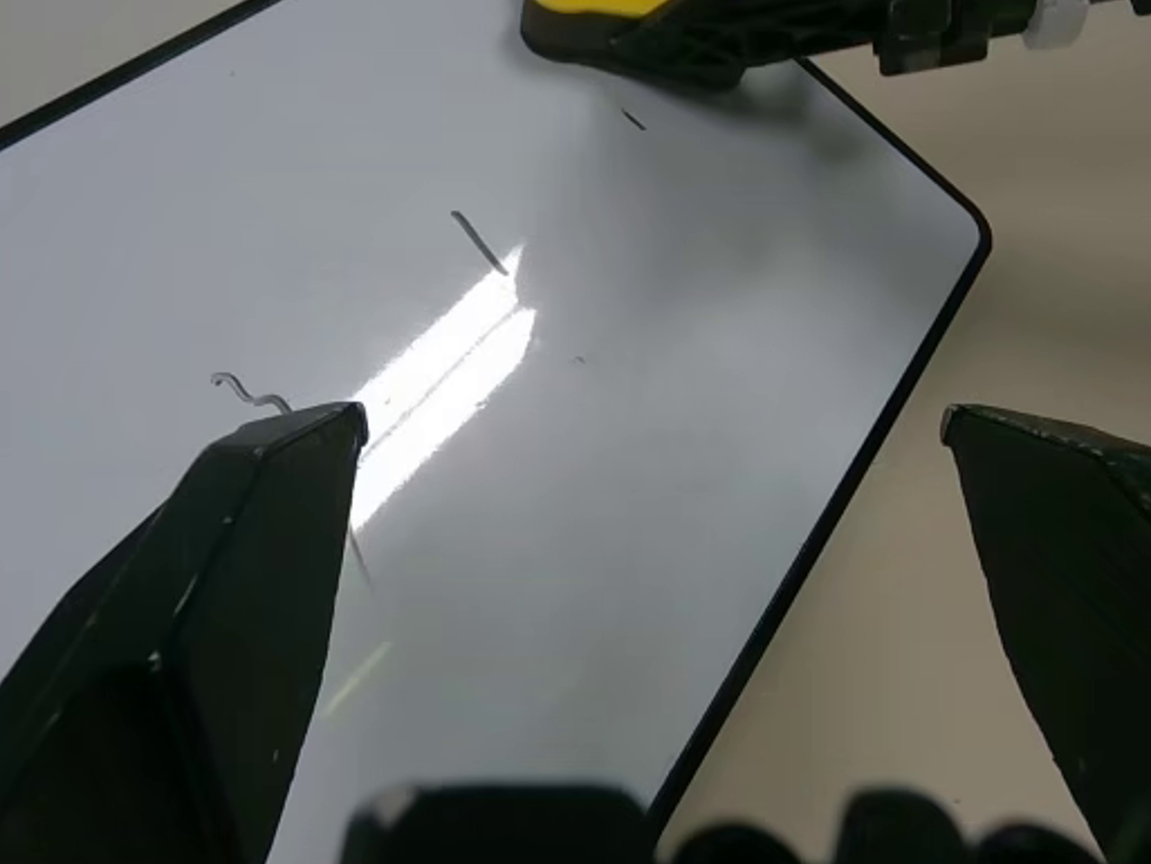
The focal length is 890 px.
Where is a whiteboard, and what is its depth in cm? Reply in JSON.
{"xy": [633, 319], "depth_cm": 23.9}
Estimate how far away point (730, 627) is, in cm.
21.6
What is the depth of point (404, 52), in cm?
25.1
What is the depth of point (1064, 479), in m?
0.081
